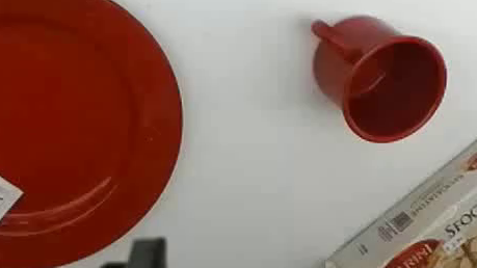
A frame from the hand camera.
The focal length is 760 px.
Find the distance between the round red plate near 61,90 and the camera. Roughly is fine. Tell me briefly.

Roughly 612 millimetres from the viewpoint.

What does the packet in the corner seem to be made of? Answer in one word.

Cardboard

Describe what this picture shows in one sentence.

A red plate, a red mug lying on its side and part of a printed food packet are on a white surface.

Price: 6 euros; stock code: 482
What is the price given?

6 euros

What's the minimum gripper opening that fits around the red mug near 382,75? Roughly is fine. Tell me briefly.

Around 109 millimetres, I'd say.

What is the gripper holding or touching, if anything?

Nothing that can be seen

